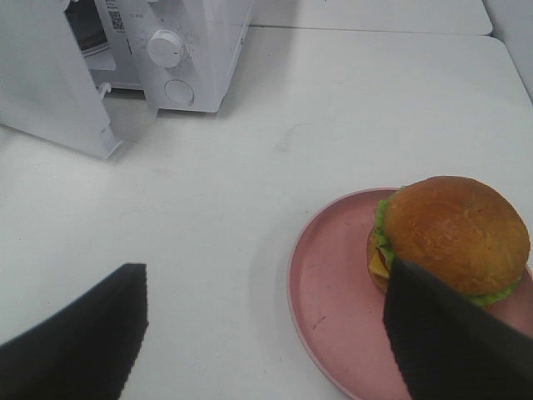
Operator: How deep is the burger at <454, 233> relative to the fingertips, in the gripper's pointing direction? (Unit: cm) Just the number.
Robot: 17
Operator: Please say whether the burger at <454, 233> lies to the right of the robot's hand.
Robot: Yes
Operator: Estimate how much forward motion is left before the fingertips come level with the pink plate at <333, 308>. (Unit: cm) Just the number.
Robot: 20
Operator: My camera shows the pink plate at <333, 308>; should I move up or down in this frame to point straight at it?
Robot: down
